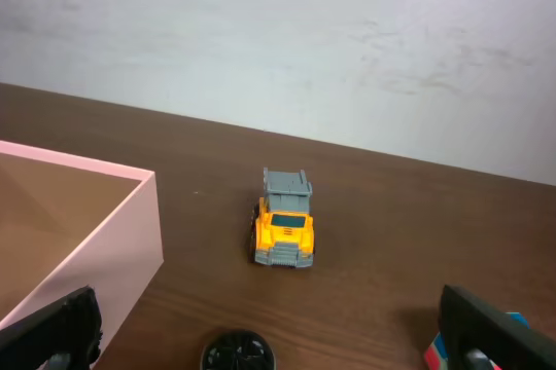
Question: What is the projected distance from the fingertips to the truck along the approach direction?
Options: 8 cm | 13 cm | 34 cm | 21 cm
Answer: 21 cm

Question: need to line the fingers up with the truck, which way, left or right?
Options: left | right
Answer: right

